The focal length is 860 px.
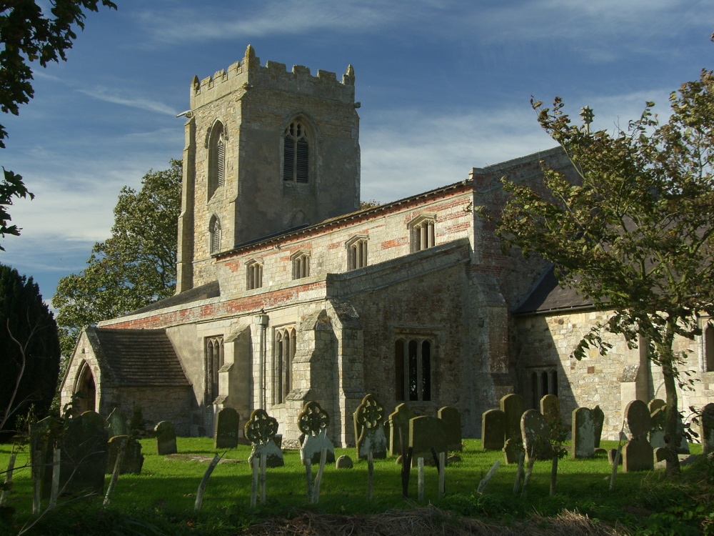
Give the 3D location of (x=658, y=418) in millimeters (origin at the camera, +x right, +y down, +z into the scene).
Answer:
(6188, 3083, 17719)

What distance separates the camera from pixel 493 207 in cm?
2727

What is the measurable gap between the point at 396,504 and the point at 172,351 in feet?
66.5

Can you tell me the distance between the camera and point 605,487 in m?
13.9

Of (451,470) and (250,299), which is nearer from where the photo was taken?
(451,470)

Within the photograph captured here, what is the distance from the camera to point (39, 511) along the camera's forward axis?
1064cm

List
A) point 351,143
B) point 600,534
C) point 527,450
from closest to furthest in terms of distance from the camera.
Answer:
1. point 600,534
2. point 527,450
3. point 351,143

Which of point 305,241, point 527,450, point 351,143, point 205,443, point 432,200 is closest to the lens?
point 527,450

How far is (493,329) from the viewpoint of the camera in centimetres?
2603

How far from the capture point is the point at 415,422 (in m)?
16.6

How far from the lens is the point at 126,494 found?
44.8 feet

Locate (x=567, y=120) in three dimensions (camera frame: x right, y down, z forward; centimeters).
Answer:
(376, -264, 1545)

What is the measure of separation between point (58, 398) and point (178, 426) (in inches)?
279

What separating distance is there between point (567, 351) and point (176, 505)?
15.5m

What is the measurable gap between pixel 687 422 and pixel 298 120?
2856 centimetres

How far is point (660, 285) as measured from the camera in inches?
587

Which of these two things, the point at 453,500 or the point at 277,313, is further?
the point at 277,313

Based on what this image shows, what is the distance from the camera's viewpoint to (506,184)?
1619 cm

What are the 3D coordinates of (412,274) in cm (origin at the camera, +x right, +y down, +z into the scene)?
(162, 18, 2534)

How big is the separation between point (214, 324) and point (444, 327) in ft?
26.8

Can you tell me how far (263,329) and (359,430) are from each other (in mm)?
9031

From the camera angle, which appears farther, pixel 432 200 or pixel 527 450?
pixel 432 200

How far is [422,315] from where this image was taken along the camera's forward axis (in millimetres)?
25438
